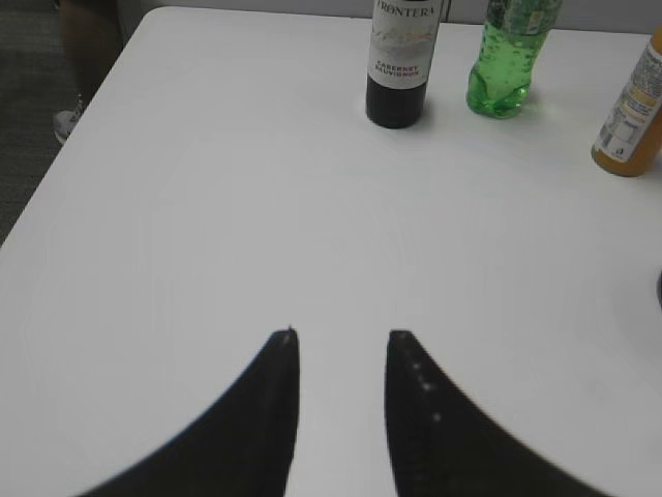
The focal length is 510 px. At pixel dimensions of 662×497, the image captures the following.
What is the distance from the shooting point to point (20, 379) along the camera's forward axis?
0.36 meters

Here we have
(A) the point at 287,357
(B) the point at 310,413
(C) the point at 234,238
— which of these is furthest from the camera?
(C) the point at 234,238

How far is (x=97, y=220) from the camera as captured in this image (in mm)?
454

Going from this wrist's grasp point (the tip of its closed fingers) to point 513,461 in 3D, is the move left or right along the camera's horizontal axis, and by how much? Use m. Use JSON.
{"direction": "right", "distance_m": 0.022}

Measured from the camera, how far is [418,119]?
0.54m

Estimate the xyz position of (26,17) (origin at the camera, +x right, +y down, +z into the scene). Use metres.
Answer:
(-1.298, -0.918, 2.158)

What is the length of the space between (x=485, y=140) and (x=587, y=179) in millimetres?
102

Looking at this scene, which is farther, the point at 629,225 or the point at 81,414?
the point at 629,225

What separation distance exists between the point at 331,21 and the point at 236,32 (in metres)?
0.13

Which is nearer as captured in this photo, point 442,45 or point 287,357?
point 287,357

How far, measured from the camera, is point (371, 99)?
0.52 m

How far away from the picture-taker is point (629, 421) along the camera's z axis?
335 mm

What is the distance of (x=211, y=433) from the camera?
0.249ft

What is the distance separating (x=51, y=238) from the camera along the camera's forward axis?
43.9 cm

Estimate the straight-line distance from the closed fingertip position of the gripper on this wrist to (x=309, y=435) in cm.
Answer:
23.3

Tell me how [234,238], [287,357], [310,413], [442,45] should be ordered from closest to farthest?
1. [287,357]
2. [310,413]
3. [234,238]
4. [442,45]

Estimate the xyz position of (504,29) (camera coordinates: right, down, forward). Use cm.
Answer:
(15.8, -19.0, 47.5)

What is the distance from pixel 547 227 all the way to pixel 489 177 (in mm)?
73

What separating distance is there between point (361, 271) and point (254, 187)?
138 mm

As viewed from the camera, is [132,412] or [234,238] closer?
[132,412]

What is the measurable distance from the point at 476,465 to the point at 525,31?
482mm

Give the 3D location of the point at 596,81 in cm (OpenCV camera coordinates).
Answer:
(29.9, -17.5, 58.4)

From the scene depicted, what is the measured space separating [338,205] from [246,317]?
13.7 centimetres

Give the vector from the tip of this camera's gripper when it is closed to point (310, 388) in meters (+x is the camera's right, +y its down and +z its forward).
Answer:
(-0.018, 0.074, 0.231)

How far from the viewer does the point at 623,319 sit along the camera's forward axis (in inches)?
15.14

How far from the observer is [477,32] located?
65.6cm

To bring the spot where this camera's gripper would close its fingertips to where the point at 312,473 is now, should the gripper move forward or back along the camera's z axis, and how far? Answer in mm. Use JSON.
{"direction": "forward", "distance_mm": 197}
